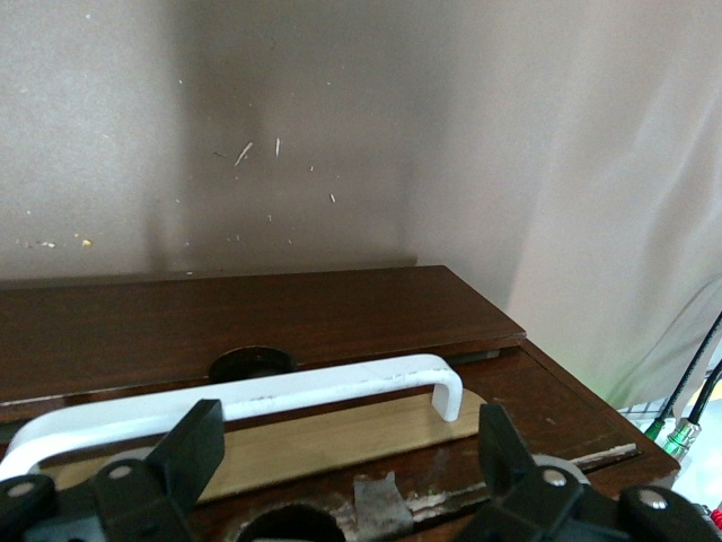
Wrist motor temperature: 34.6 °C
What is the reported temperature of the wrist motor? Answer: The reported temperature of the wrist motor is 34.6 °C.
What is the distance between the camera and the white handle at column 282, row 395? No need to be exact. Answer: Roughly 6 inches.
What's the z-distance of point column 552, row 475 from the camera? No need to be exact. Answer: About 4 inches from the camera.
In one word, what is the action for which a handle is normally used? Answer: Gripping
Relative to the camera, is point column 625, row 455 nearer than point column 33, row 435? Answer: No.
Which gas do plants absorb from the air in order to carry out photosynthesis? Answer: Plants absorb carbon dioxide from the air for photosynthesis.
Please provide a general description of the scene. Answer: A worn, dark brown wooden piece of furniture stands against a pale wall that bears scuffs and chips. A white bar and a light-coloured wooden strip lie across its surface, and black gripper fingers are visible at the lower edge. Some dark cables can be seen at the right side.
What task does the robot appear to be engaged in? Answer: The gripper appears to be approaching a piece of dark wooden furniture, possibly to interact with it.
